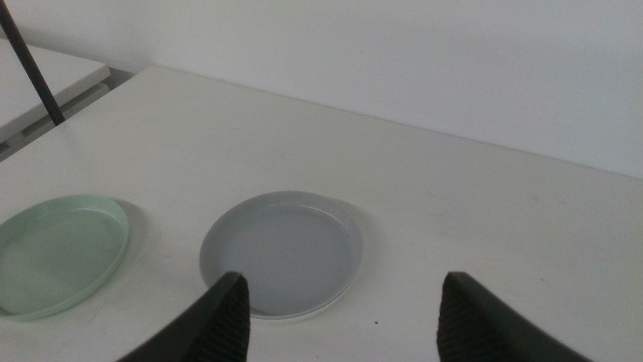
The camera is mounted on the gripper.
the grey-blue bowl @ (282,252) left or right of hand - Left
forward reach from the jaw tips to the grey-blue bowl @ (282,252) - 37 centimeters
